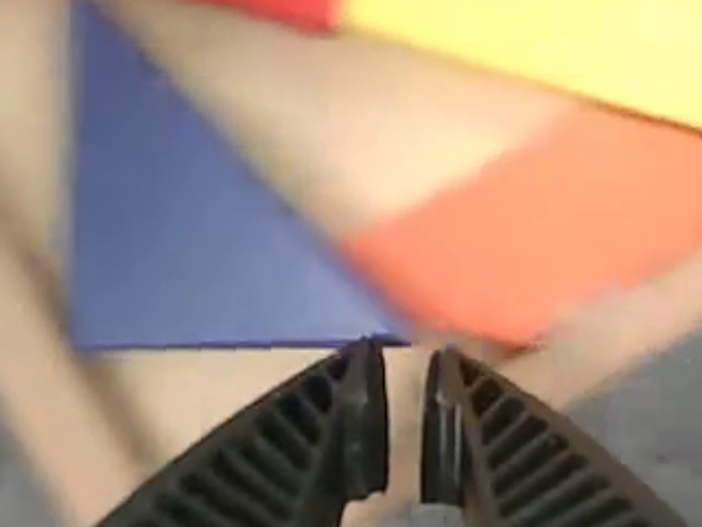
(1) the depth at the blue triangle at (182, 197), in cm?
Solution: 13.7 cm
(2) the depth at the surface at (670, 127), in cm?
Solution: 13.5 cm
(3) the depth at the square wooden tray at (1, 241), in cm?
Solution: 13.9 cm
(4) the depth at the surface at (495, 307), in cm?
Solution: 13.6 cm
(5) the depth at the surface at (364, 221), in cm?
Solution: 14.2 cm
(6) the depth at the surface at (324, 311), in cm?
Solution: 13.6 cm
